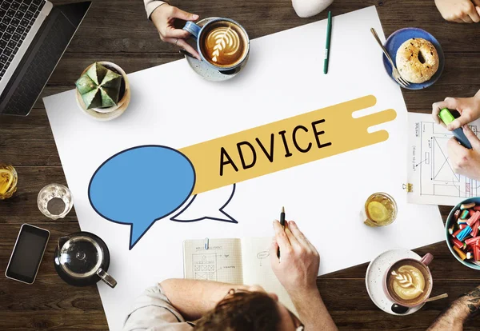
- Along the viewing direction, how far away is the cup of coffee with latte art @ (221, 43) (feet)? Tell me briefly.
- It's 4.7 feet away.
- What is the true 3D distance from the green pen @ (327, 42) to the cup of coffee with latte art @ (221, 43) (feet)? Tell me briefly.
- The distance is about 0.8 feet.
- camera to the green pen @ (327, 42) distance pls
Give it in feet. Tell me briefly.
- 5.0 feet.
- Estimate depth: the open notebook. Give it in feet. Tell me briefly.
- About 4.9 feet from the camera.
